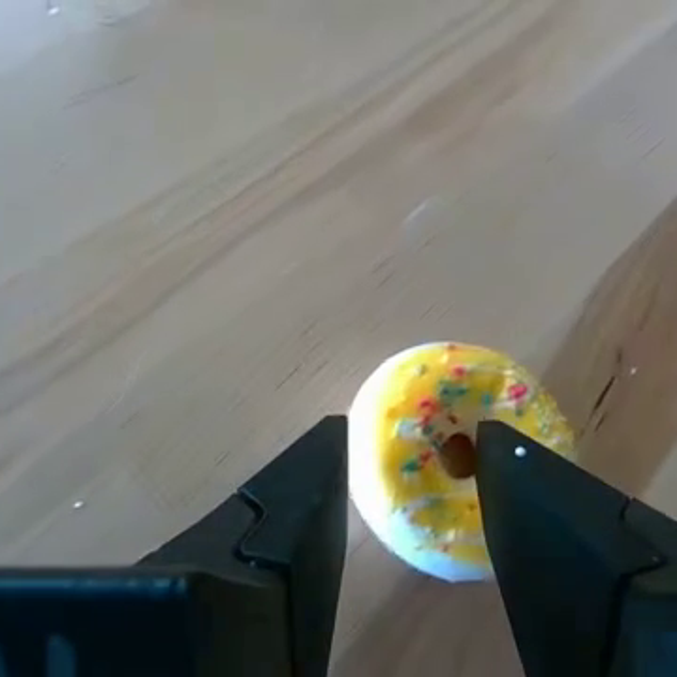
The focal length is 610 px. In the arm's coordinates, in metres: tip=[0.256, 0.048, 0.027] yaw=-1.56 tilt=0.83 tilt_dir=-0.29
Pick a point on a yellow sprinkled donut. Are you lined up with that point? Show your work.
Yellow sprinkled donut: pixel (420, 493)
Where the gripper would land if it went straight down: (413, 458)
Gap right in the image ~ 0.002 m
Gap up in the image ~ -0.006 m
Image right, in the arm's axes = (cos(yaw), sin(yaw)) = (cos(-1.56), sin(-1.56)) = (0.011, -1.000)
Image up, in the arm's axes = (-sin(yaw), cos(yaw)) = (1.000, 0.011)
Move = gap right * image right + gap up * image up = 0.002 * (0.011, -1.000) + (-0.006) * (1.000, 0.011) = (-0.006, -0.002) m
New position = tip + move = (0.256, 0.048) + (-0.006, -0.002) = (0.250, 0.046) m
Distance to move = sqrt((-0.006)**2 + (-0.002)**2) = 0.006 m
Lined up (within 0.02 m)? 0.006 < 0.02, so yes
